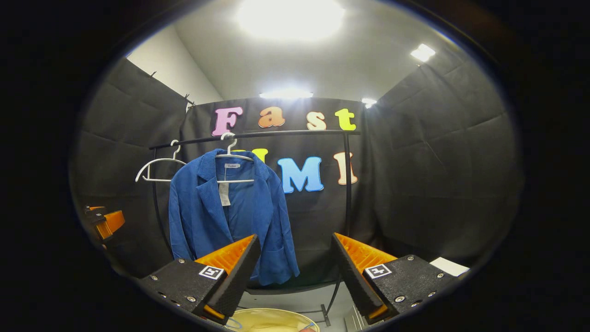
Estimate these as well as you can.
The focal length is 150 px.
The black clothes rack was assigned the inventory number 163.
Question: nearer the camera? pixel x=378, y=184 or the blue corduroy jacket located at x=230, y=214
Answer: blue corduroy jacket located at x=230, y=214

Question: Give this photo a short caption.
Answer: Gripper facing a jacket on a rack

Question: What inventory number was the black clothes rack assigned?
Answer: 163

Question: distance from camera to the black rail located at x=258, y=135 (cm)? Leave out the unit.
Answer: 50.0

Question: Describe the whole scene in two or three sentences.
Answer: A blue jacket hangs on a white hanger from a black clothes rack, with an empty white hanger beside it. Behind the rack, colourful letters are fixed to a black fabric backdrop under bright ceiling lights. A gripper with two orange-lined fingers reaches in from the bottom of the view.

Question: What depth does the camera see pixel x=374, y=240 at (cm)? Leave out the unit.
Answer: 103.7

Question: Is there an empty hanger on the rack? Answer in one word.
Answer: Yes

